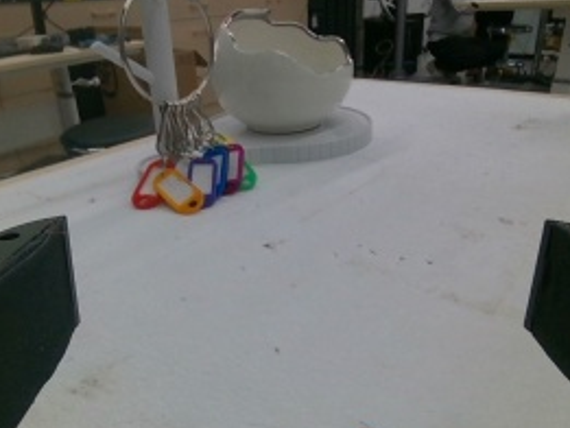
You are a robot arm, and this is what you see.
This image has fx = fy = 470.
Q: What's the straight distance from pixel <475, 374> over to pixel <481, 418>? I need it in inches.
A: 0.8 in
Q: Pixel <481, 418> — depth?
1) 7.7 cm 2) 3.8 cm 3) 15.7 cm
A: 3
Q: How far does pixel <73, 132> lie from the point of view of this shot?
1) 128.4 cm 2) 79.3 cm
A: 1
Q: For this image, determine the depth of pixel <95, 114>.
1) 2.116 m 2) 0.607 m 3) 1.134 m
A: 1
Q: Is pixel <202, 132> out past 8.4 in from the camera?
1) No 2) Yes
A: 2
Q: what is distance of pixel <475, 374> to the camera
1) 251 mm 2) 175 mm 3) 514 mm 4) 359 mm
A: 2
